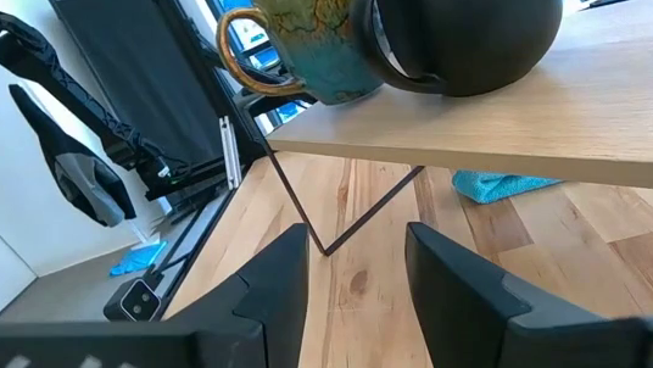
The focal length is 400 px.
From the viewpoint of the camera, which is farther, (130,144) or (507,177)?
(130,144)

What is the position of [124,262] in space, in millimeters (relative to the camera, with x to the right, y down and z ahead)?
(-1603, 623, 3140)

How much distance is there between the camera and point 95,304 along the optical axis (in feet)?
8.98

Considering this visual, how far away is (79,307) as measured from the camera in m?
2.79

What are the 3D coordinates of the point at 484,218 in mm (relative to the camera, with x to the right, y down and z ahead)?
(144, 31, 361)

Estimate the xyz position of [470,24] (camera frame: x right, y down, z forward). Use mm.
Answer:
(77, -85, 208)

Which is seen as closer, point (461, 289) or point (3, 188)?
point (461, 289)

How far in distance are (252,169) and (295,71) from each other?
1.605ft

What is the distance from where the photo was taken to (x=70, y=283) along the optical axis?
3266mm

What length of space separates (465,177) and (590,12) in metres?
0.17

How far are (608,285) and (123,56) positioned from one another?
331.6 centimetres

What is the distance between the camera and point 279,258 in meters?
0.08

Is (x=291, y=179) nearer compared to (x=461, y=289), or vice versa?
(x=461, y=289)

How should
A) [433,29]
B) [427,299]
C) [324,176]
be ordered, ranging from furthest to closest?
[324,176] > [433,29] > [427,299]

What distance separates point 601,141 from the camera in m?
0.16

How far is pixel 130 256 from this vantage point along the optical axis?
3.18 meters

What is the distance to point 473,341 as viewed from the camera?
69 mm

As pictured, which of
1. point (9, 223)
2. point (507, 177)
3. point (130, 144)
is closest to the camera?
point (507, 177)

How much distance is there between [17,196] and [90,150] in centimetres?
86.5

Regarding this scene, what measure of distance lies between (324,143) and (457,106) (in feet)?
0.32

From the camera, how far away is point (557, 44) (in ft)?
0.85

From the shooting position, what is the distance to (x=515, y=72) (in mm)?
231

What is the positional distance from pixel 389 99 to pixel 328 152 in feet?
0.22
